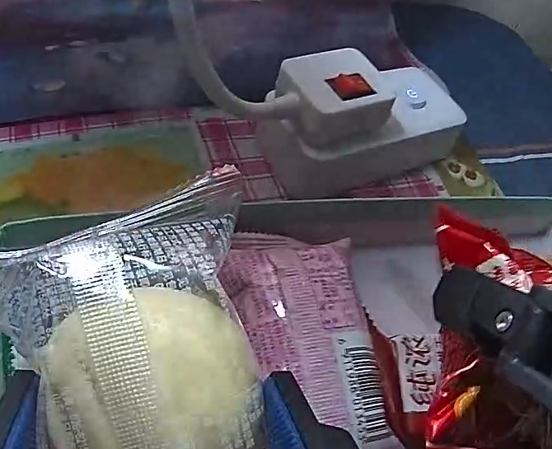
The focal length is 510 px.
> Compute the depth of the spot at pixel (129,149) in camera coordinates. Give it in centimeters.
23.6 centimeters
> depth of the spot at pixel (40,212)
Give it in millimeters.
204 millimeters
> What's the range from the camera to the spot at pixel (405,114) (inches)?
10.0 inches
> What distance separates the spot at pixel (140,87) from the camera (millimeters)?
243 millimeters
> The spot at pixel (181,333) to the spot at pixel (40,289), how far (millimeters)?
36 millimeters
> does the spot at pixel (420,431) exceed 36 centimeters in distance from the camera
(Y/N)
N
